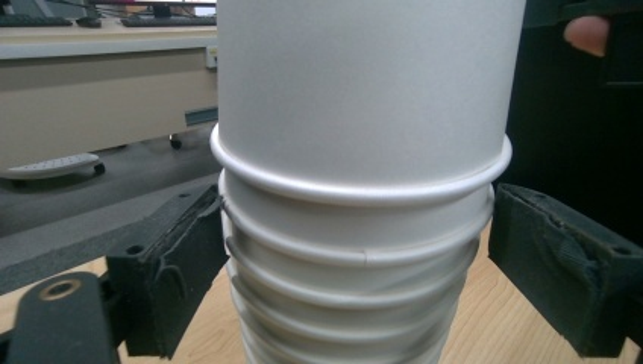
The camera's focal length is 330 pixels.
The surface at (302,251) is at a depth of six centimetres.
The distance separating the surface at (376,334) and the surface at (188,252) is roughly five centimetres.
The surface at (455,181) and the surface at (302,251) sit about three centimetres from each other.
Seen from the camera, of the surface at (28,138) and the surface at (464,235) the further one is the surface at (28,138).
Straight-line distance, the surface at (28,138) to the surface at (566,261): one hundred fifty-one centimetres.
